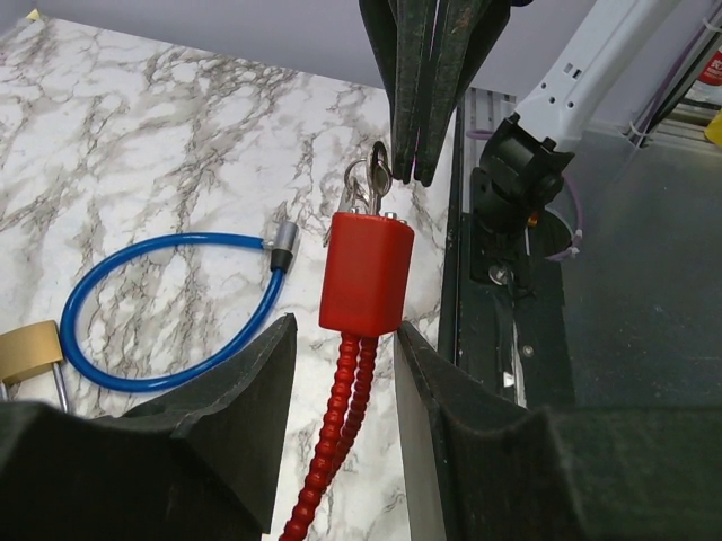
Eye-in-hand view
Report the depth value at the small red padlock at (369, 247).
10.8 centimetres

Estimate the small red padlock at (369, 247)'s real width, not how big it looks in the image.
2.1 centimetres

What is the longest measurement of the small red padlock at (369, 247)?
3.0 centimetres

